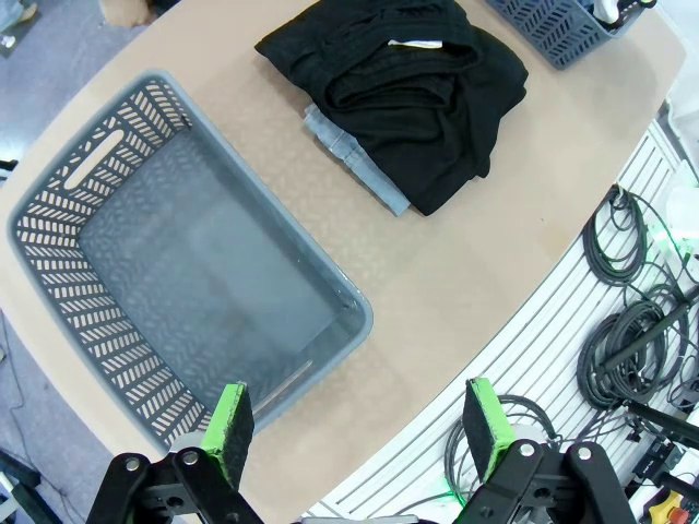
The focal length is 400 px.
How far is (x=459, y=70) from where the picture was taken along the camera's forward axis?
34.8cm

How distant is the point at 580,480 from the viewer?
0.077 meters

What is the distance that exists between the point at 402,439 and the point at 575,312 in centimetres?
36.4

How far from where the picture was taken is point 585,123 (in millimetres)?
461

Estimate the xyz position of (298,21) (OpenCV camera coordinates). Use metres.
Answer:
(-0.054, -0.273, 0.384)

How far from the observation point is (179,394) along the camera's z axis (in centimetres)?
38.5

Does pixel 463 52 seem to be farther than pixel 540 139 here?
No

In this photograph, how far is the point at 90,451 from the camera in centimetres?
121.3

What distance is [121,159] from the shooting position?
14.42 inches

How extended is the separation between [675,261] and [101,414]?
3.369 ft

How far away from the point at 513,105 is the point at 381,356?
330 millimetres

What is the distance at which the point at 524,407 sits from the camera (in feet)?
1.923

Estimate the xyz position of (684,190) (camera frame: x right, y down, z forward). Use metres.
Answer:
(0.730, -0.158, 0.617)

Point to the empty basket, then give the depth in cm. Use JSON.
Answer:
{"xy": [66, 218], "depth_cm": 35.9}

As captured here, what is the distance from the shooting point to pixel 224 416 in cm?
11.5

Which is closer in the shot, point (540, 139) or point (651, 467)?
point (540, 139)

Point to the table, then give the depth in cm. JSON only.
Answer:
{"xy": [492, 274], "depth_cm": 44.3}

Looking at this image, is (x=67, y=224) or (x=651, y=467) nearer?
(x=67, y=224)

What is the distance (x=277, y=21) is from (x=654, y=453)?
1.039 m
